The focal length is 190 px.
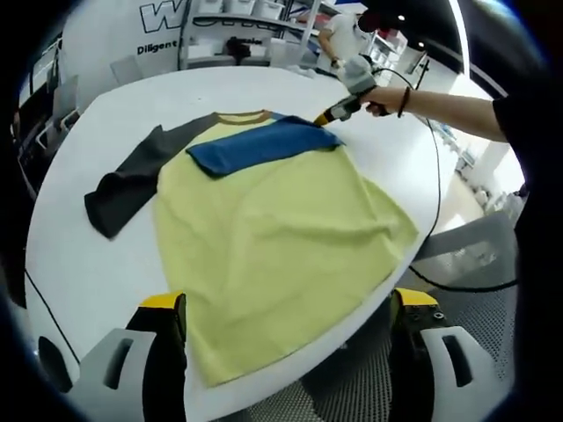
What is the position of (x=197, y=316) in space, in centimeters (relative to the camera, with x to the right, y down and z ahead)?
(-8.0, 9.5, 13.4)

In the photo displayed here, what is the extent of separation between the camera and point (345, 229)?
23.4cm

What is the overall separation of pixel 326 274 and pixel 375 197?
0.578ft

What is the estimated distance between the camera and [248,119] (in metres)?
0.367

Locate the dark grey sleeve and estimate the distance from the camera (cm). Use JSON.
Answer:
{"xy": [132, 180], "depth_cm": 18.3}

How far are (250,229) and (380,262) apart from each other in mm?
169

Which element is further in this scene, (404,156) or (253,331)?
(404,156)

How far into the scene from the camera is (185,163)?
0.239 meters

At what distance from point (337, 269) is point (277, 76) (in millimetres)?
933

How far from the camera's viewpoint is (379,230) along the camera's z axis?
24.8 centimetres

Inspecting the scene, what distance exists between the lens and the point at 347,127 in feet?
1.561

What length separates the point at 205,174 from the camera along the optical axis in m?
0.236

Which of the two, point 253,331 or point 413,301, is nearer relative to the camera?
point 413,301

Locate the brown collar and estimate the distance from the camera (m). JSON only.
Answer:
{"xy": [242, 118], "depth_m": 0.365}

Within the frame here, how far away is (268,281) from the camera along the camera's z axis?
173 mm

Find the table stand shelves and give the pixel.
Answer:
(237,26)

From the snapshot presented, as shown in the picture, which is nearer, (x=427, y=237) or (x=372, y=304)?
(x=372, y=304)

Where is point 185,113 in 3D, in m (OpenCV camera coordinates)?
(-0.236, -0.227, 0.348)

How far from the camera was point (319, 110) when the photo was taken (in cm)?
51.4

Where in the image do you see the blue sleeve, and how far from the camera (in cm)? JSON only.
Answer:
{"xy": [264, 145], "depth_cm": 30.0}

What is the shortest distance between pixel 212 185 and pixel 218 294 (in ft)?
0.453

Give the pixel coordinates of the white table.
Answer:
(79, 282)
